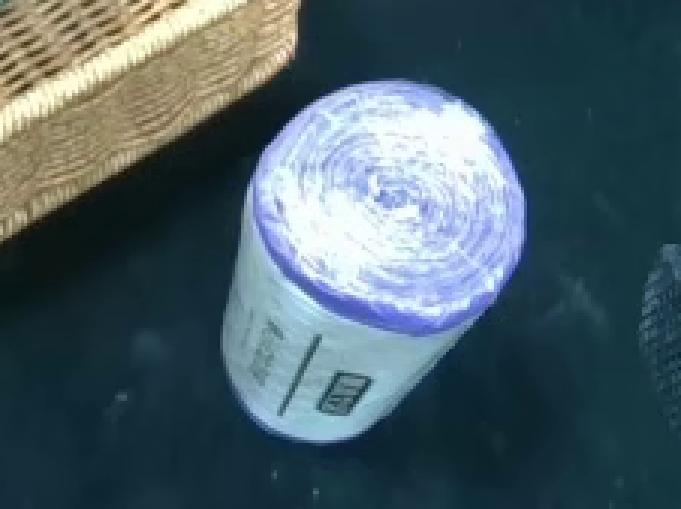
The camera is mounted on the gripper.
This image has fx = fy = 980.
(1) How wide should I open the fingers to get around the roll?
Solution: I'd put it at 6.1 cm.
(2) For this image, determine the depth of the roll.
Solution: Depth: 22.1 cm.
